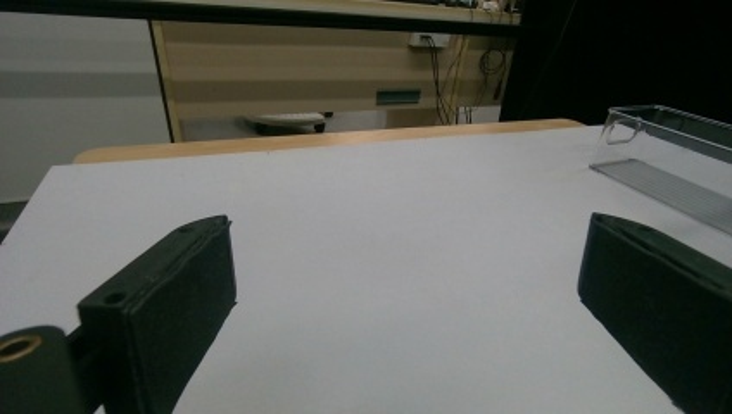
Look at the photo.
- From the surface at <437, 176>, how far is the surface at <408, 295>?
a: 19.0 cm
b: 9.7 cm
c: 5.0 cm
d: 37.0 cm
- a
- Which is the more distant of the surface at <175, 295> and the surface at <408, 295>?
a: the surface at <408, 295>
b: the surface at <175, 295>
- a
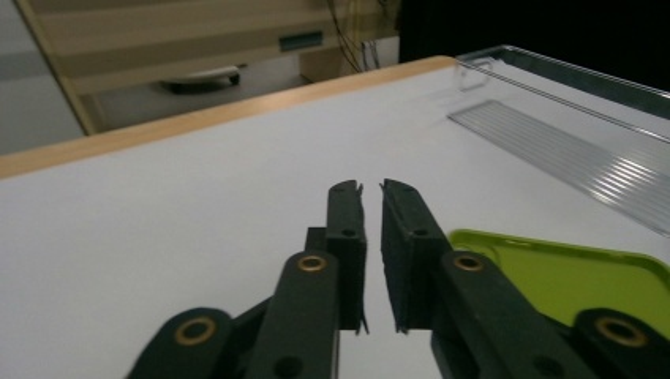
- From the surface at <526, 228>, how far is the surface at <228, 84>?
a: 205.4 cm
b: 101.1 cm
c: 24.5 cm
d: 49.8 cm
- a
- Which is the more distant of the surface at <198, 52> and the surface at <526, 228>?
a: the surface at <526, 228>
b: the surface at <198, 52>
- b
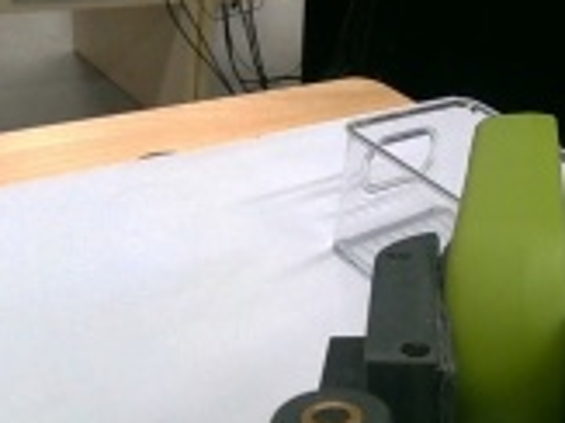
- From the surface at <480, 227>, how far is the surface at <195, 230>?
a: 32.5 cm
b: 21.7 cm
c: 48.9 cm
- a
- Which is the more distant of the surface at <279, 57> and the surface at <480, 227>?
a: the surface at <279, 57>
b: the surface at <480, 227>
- a
